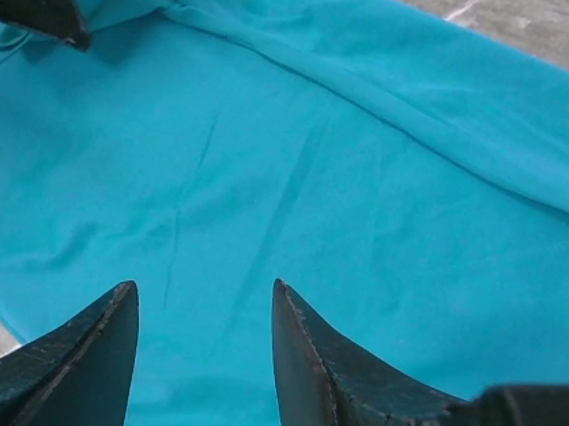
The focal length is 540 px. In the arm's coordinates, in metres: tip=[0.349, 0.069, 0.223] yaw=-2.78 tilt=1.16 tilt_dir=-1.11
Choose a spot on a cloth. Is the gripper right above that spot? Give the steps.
Cloth: at (263, 120)
Spot straight below the gripper: (287, 344)
Offset right in the picture: about -0.013 m
Offset up in the picture: about 0.159 m
Picture right, in the arm's axes = (cos(yaw), sin(yaw)) = (cos(-2.78), sin(-2.78)) = (-0.935, -0.354)
Picture up, in the arm's axes = (-sin(yaw), cos(yaw)) = (0.354, -0.935)
Move = offset right * picture right + offset up * picture up = -0.013 * (-0.935, -0.354) + 0.159 * (0.354, -0.935) = (0.068, -0.144) m
Goal = tip + move = (0.349, 0.069) + (0.068, -0.144) = (0.417, -0.075) m
Distance to move = sqrt(0.068^2 + (-0.144)^2) = 0.159 m
Lined up (within 0.02 m)? 0.159 >= 0.02, so no
